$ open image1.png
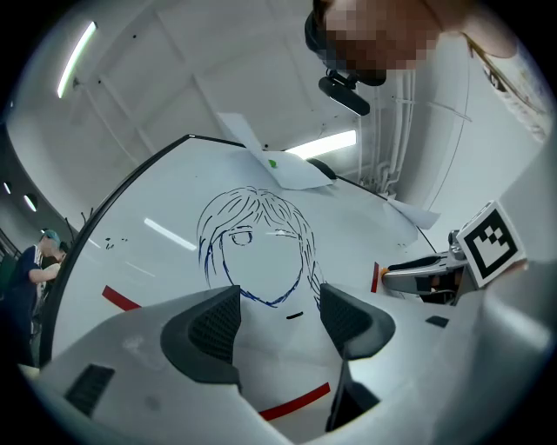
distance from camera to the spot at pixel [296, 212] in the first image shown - 9 inches.
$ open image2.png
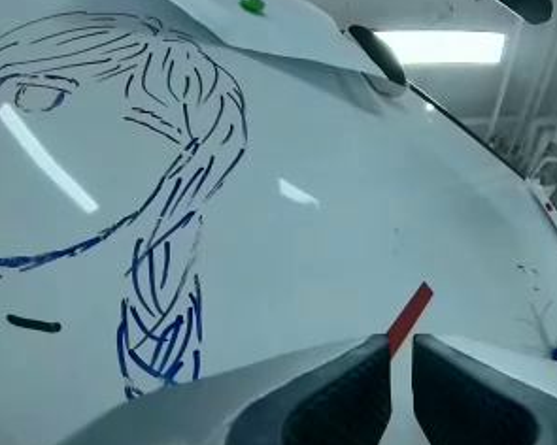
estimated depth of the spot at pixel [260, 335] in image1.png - 3 inches.
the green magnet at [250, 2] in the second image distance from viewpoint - 10 inches.
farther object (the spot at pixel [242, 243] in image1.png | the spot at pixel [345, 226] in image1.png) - The spot at pixel [345, 226] in image1.png.
